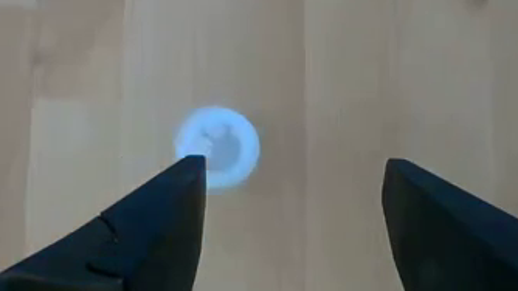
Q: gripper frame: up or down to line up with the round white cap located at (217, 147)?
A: The gripper should go down.
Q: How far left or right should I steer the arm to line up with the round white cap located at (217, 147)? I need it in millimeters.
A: Estimate: 27 millimeters to the left.
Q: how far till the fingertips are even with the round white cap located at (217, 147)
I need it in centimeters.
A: Close to 13.1 centimeters.
